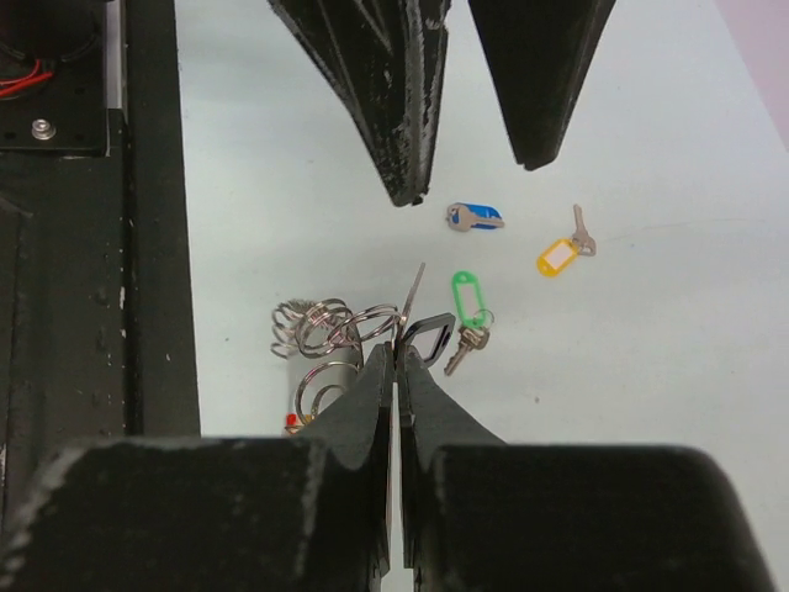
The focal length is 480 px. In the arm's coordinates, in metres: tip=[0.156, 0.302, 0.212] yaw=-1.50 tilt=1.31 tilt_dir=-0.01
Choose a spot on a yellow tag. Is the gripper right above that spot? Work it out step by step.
Yellow tag: pixel (562, 252)
Spot straight below the gripper: (314, 436)
Error right in the picture ≈ 0.210 m
Error up in the picture ≈ 0.168 m
Picture right, in the arm's axes = (cos(yaw), sin(yaw)) = (cos(-1.50), sin(-1.50)) = (0.071, -0.997)
Picture up, in the arm's axes = (-sin(yaw), cos(yaw)) = (0.997, 0.071)
Move = error right * picture right + error up * picture up = 0.210 * (0.071, -0.997) + 0.168 * (0.997, 0.071) = (0.182, -0.197) m
New position = tip + move = (0.156, 0.302) + (0.182, -0.197) = (0.338, 0.105) m
Distance to move = sqrt(0.182^2 + (-0.197)^2) = 0.268 m
Lined up (within 0.02 m)? 0.268 >= 0.02, so no
